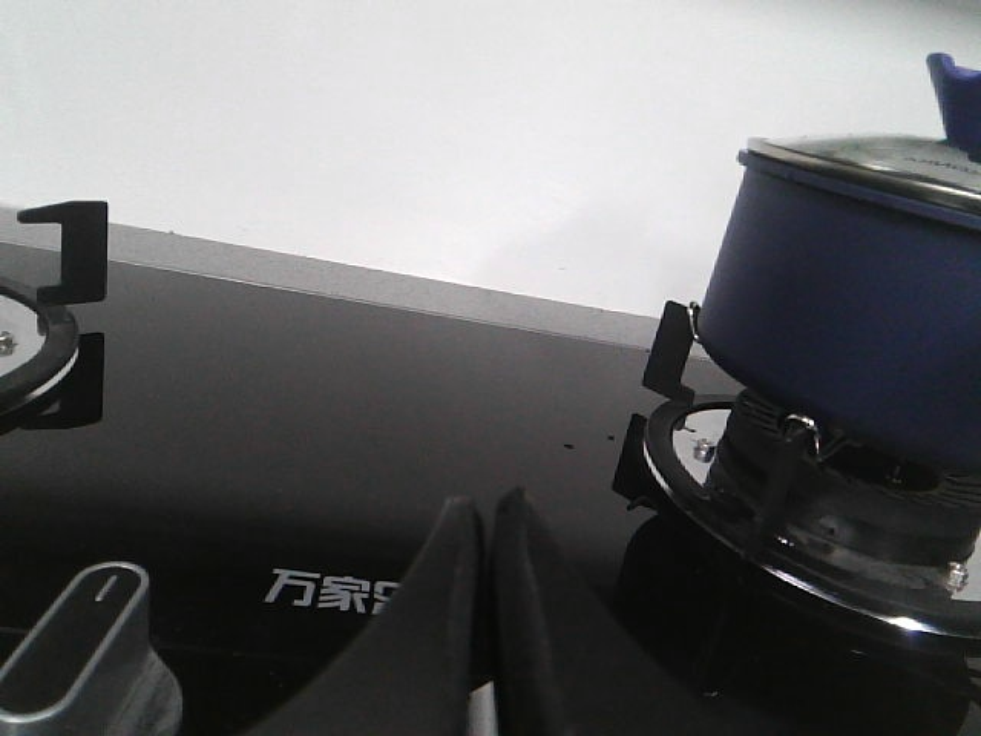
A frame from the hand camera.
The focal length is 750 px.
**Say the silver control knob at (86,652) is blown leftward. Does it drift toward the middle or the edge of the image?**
the edge

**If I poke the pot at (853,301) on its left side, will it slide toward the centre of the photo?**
no

